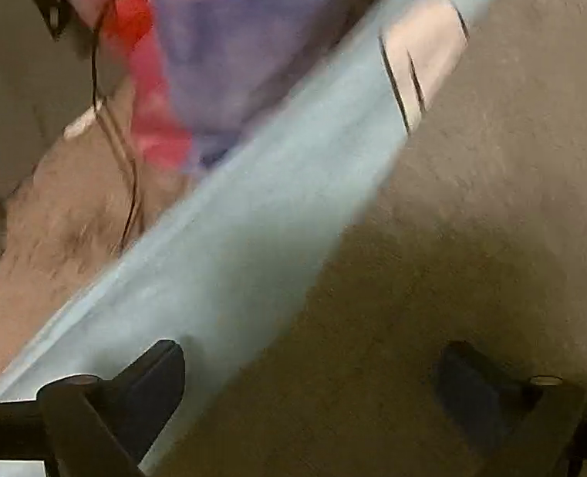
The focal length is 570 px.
[INFO] dist the white label at 423,53 to the spot at 366,258: 9 centimetres
[INFO] the white label at 423,53 depth value: 21 centimetres
[INFO] the spot at 382,62–the spot at 38,78 distance: 77 centimetres
[INFO] measured distance the spot at 486,253 to the spot at 456,96: 6 centimetres
[INFO] dist the spot at 265,435 to the spot at 454,282: 7 centimetres
